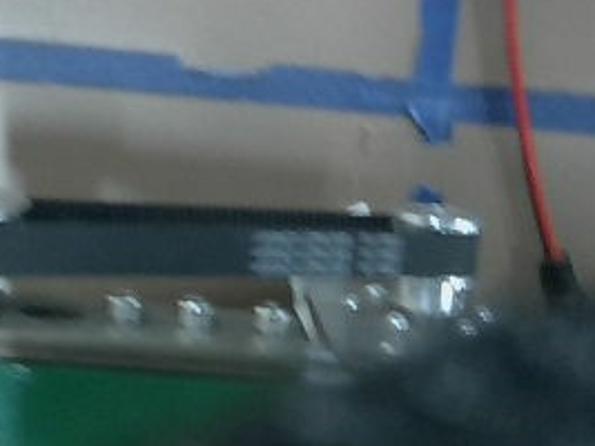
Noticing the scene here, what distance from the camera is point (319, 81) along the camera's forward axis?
0.834 feet

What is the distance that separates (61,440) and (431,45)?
0.13 metres

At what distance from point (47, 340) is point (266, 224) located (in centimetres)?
5.0

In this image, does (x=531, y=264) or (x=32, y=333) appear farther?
(x=531, y=264)

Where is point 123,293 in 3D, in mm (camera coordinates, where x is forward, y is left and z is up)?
(200, 34, -14)

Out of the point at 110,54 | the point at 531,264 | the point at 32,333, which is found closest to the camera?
the point at 32,333

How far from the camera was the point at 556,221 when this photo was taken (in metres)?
0.27

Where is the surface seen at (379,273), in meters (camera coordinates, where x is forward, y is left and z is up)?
(0.219, -0.017, -0.011)

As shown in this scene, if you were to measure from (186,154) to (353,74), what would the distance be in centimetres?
4.6

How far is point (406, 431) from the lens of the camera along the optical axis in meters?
0.18

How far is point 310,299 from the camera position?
21.4 cm

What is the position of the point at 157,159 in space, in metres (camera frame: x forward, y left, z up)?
(0.254, 0.035, 0.016)

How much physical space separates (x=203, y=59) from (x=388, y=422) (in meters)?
0.11

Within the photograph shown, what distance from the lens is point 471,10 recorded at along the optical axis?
25.5 cm

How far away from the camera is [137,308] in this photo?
7.76 inches

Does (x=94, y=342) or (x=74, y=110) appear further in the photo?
(x=74, y=110)

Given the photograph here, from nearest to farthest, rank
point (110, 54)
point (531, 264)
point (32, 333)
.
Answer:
point (32, 333), point (110, 54), point (531, 264)

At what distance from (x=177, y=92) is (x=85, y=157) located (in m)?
0.03

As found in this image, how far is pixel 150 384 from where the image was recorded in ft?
0.62

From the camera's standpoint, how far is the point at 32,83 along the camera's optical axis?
247 millimetres

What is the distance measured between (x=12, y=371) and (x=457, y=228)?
0.320ft

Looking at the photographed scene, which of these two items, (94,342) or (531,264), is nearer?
(94,342)

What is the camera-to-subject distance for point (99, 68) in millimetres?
248
